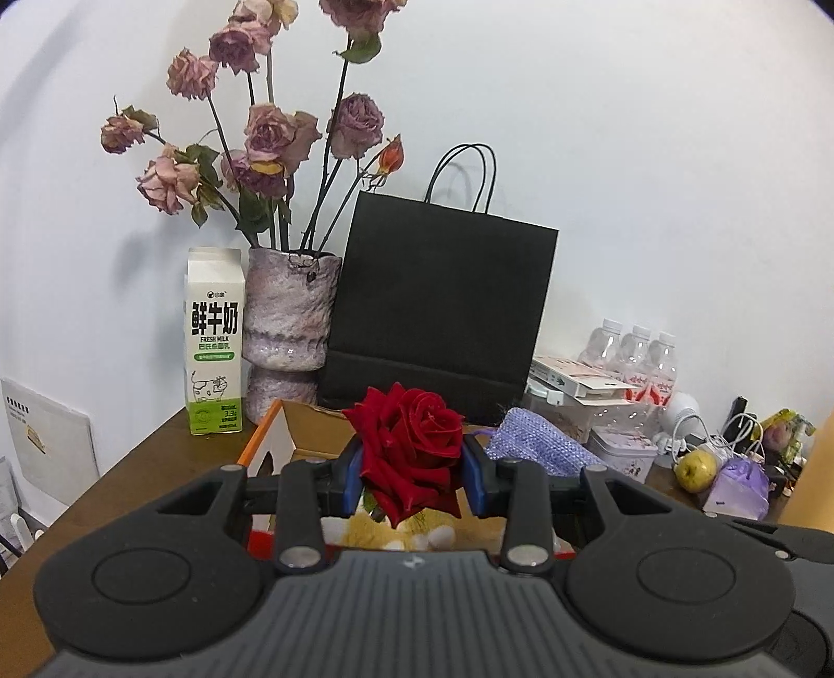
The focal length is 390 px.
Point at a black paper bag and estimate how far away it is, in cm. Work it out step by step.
Position in the image: (441, 292)
Edges: (336, 296), (536, 335)
Apparent span = sqrt((536 - 336)^2 + (335 - 296)^2) = 204 px
Physical span: about 24.8 cm
Distance = focal length * physical span / apparent span = 390 * 24.8 / 204 = 47.4 cm
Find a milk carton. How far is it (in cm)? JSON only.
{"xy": [215, 292], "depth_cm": 40.7}
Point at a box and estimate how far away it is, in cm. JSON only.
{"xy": [629, 452], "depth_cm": 48.6}
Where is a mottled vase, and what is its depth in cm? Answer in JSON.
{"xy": [291, 290], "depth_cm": 44.0}
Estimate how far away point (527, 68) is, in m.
0.482
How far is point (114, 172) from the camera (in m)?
0.502
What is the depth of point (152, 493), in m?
0.308
